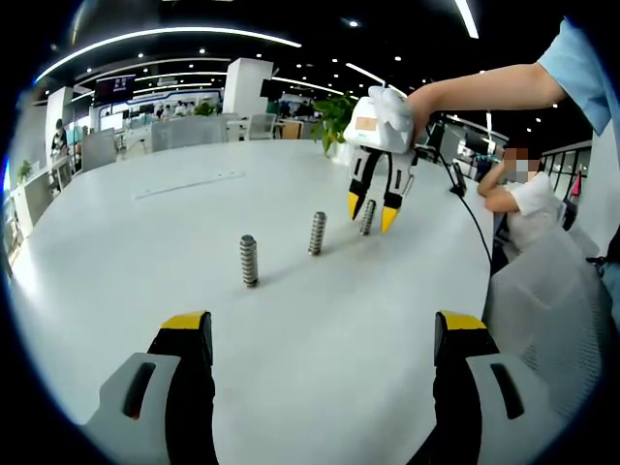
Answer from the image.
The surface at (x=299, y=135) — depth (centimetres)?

417.3 centimetres.

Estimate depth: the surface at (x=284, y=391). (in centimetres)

11.2 centimetres.

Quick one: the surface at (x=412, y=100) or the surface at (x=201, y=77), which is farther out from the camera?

The surface at (x=201, y=77).

